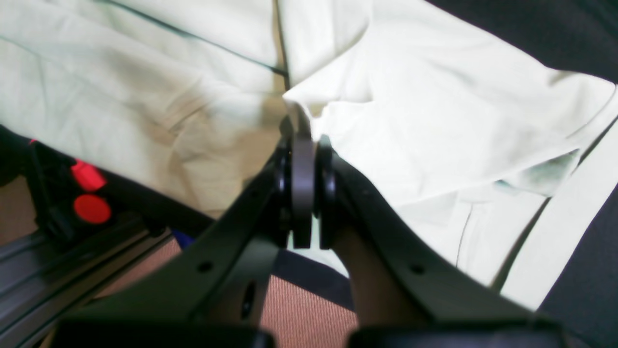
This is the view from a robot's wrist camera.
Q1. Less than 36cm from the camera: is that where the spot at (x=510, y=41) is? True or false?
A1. true

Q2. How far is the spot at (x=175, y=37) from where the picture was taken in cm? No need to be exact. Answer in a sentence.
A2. That's 17cm.

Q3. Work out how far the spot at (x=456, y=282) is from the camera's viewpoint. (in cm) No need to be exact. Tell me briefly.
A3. About 5cm from the camera.

